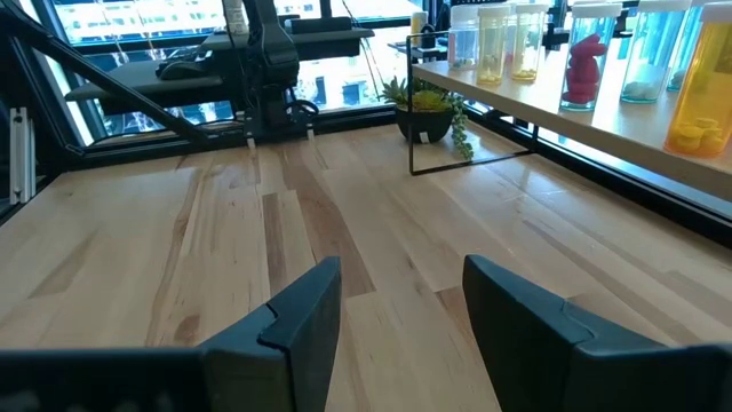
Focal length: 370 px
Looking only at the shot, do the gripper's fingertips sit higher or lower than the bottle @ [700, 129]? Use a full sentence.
In the shot, the gripper's fingertips appear lower than the bottle @ [700, 129].
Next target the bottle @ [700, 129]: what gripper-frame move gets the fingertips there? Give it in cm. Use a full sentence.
To bring the fingertips to the bottle @ [700, 129], the gripper must move 13.7 cm to the right, 3.0 cm up and 7.3 cm forward.
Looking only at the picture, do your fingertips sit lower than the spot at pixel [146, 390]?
No.
